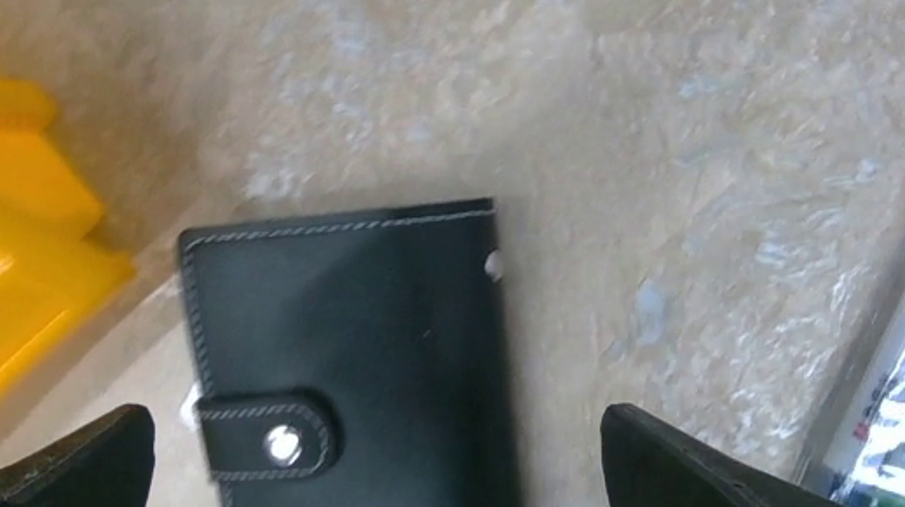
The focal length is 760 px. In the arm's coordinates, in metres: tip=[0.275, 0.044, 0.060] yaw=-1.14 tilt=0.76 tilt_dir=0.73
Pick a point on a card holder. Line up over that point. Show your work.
Card holder: pixel (363, 403)
Spot straight below the gripper: (409, 389)
Error right in the image: about -0.011 m
Error up in the image: about -0.004 m
Image right, in the arm's axes = (cos(yaw), sin(yaw)) = (cos(-1.14), sin(-1.14)) = (0.418, -0.909)
Image up, in the arm's axes = (-sin(yaw), cos(yaw)) = (0.909, 0.418)
Move = error right * image right + error up * image up = -0.011 * (0.418, -0.909) + (-0.004) * (0.909, 0.418) = (-0.008, 0.008) m
New position = tip + move = (0.275, 0.044) + (-0.008, 0.008) = (0.267, 0.052) m
Distance to move = sqrt((-0.008)^2 + 0.008^2) = 0.011 m
Lined up before moving (within 0.02 m)? 0.011 < 0.02, so yes
